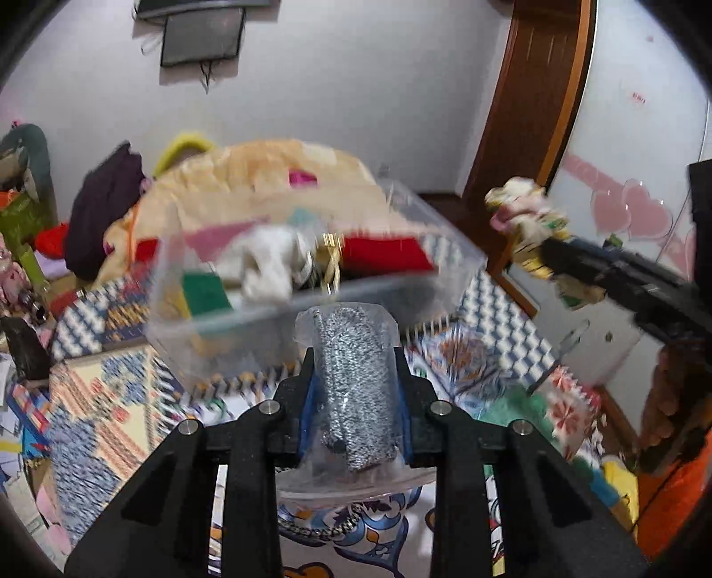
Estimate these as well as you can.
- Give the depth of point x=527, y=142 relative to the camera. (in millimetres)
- Somewhere near 1506 millimetres.
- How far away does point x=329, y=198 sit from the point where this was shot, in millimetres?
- 648 millimetres from the camera.
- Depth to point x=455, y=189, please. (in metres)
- The camera is 2.300 metres from point x=455, y=189.
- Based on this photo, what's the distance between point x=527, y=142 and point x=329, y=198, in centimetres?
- About 178.4 centimetres, straight-line.
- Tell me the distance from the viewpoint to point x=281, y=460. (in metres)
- Roughly 0.063 metres from the viewpoint.
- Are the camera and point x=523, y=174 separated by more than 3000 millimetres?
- no
